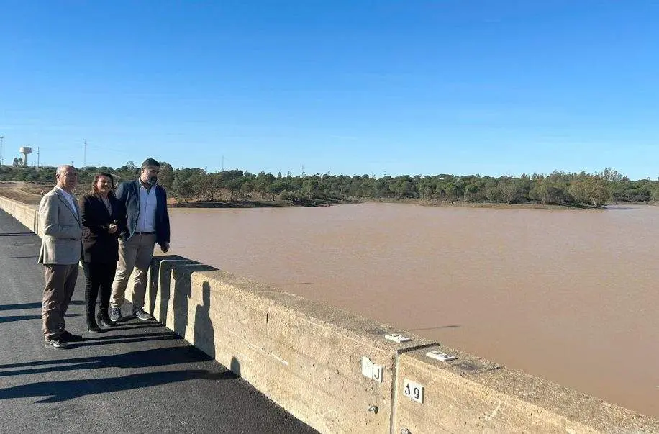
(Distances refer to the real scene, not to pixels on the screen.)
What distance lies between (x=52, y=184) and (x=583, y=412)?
242 ft

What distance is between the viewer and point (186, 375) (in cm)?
423

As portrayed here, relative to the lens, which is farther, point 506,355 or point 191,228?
point 191,228

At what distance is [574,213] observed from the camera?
61.5 meters

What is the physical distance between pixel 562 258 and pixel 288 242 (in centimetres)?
1193

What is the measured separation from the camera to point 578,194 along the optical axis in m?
76.4

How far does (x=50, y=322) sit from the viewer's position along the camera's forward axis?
15.5ft

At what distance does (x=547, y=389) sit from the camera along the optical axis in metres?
2.39

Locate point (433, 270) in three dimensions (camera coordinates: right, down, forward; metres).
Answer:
(3.35, 1.74, 17.47)

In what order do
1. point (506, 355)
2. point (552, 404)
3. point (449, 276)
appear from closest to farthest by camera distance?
1. point (552, 404)
2. point (506, 355)
3. point (449, 276)

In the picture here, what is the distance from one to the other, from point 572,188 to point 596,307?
7203cm

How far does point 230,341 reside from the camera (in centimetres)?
432

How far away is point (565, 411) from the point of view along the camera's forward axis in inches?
84.2

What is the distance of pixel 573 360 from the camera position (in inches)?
338

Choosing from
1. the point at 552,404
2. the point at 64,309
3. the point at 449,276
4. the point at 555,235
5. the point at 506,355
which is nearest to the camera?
the point at 552,404

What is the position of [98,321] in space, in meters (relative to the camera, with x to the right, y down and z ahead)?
(-2.29, 1.04, 5.38)

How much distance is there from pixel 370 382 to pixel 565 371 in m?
6.14

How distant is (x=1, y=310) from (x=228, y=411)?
388cm

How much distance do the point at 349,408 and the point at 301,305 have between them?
2.93 feet

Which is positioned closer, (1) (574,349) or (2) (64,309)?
(2) (64,309)

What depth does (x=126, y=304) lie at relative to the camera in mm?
6391

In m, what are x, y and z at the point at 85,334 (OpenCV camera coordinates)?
(-2.33, 1.12, 5.16)

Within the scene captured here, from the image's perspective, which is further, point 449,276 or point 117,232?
point 449,276
